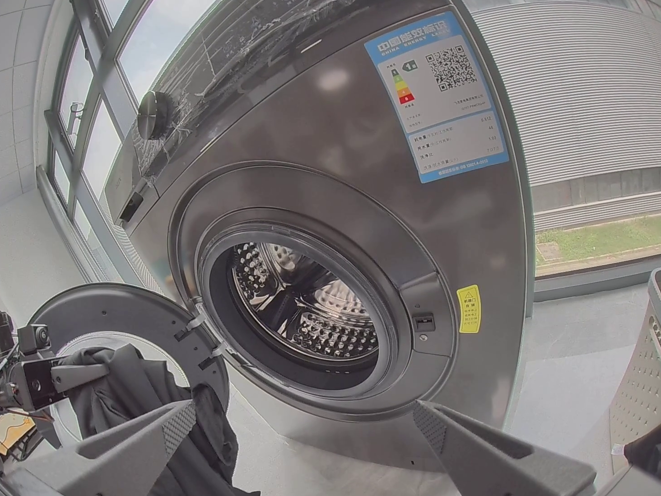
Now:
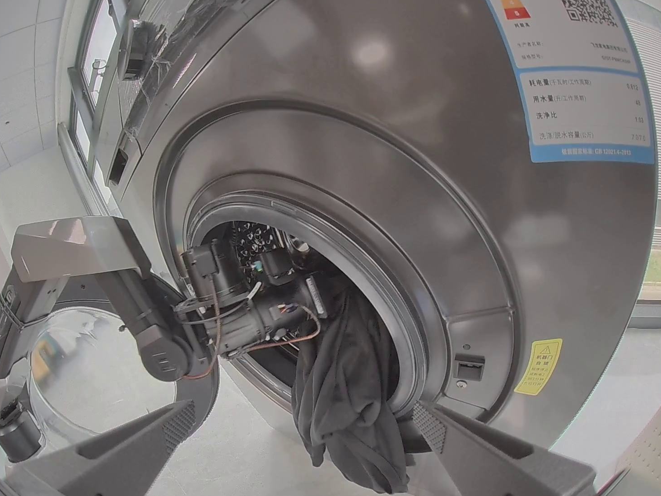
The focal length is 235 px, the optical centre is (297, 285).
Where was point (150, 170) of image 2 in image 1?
[167, 210]
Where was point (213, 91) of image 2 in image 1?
[225, 153]
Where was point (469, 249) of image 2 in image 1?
[401, 240]
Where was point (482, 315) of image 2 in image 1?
[421, 281]
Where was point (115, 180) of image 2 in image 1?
[125, 219]
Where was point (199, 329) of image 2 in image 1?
moved
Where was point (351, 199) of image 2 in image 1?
[324, 220]
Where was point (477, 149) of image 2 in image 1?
[391, 181]
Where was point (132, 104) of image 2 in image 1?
[153, 158]
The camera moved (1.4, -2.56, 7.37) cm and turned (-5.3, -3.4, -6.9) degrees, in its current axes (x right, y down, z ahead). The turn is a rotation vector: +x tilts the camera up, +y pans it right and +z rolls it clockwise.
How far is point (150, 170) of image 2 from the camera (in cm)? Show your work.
Match in image 1: (167, 210)
Lens distortion: too large to triangulate
Depth by eye ≈ 22.6 cm
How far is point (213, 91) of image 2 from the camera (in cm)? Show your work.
Match in image 1: (225, 153)
Lens distortion: too large to triangulate
Depth by eye ≈ 12.4 cm
